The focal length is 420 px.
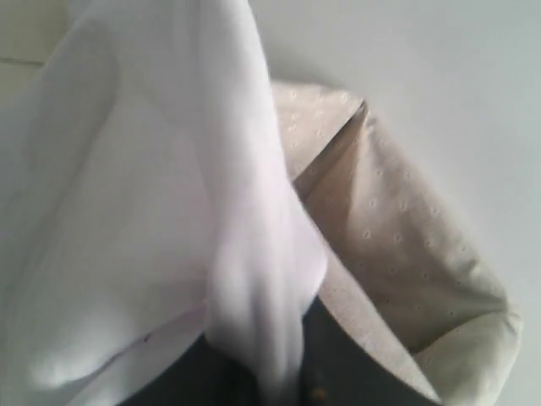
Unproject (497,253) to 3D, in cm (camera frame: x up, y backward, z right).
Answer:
(-6.7, -42.7, 23.2)

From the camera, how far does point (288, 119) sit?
16.94 inches

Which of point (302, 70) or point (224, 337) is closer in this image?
point (224, 337)

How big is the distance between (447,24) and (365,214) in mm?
213

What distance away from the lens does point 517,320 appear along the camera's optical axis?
1.275 feet

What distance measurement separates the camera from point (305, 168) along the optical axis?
1.685 feet

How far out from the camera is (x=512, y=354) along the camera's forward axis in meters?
0.339

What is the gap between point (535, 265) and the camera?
0.407 m

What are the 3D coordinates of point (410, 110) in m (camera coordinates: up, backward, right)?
(0.084, -0.462, 0.157)

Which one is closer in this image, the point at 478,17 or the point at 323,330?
the point at 323,330

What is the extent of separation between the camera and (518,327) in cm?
38.0

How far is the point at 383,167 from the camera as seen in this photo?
46.4 centimetres

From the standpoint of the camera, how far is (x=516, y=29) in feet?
1.279

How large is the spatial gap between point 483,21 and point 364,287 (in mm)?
296

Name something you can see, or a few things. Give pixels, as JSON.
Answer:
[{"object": "shirt", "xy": [153, 212]}]

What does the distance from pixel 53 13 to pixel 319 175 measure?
717 millimetres

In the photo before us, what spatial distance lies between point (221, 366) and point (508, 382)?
0.472m

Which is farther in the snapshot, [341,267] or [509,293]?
[509,293]
